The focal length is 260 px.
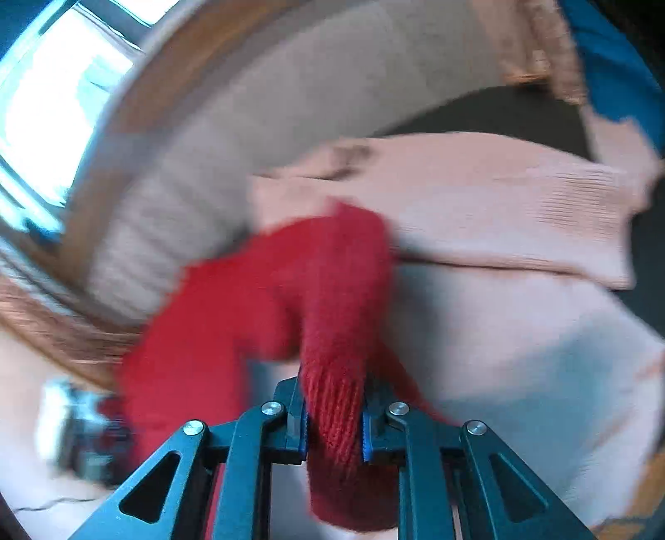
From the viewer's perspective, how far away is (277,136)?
0.433 meters

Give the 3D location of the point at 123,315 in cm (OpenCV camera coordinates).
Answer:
(-75.4, 14.7, 68.2)

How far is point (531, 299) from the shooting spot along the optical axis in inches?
5.32

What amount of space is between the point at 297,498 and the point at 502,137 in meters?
0.422

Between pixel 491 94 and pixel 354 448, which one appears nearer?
pixel 354 448

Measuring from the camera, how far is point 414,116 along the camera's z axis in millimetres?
373

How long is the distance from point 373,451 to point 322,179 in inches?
12.22

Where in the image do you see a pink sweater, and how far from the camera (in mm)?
(499, 208), 181 mm

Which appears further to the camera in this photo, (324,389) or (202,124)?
(202,124)

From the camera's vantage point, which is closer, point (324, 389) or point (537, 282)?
point (324, 389)

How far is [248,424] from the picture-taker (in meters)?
0.065

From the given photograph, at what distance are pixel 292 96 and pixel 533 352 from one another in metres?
0.490

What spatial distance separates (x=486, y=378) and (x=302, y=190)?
0.290 metres

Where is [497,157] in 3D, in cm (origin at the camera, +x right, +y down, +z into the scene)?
(17.5, -12.3, 21.2)

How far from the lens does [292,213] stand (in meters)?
0.306

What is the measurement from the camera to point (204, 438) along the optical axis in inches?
2.26

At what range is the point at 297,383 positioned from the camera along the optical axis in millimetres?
89

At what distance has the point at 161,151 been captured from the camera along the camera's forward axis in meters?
0.397

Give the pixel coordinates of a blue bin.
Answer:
[616,54]
